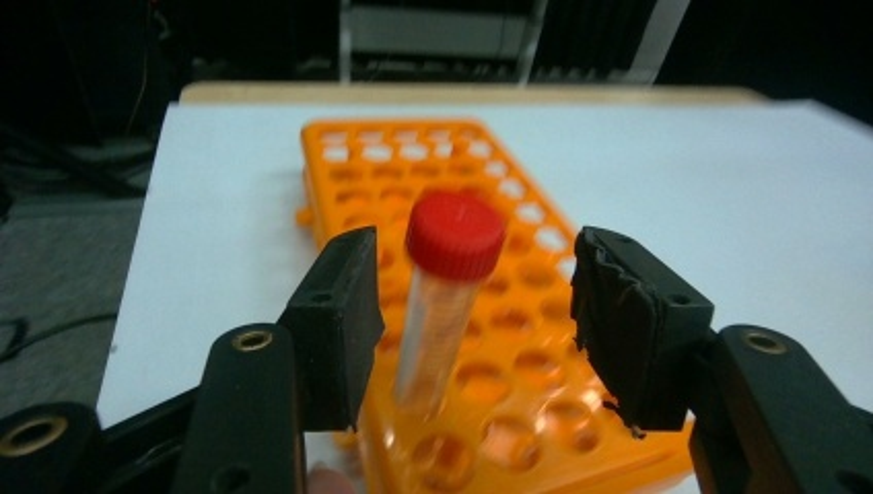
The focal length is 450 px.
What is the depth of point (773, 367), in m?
0.061
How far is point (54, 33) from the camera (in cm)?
101.5
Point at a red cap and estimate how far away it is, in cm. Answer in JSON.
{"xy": [456, 231], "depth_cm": 9.1}
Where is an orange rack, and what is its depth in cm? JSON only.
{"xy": [521, 435], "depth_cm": 14.1}
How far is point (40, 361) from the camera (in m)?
0.863
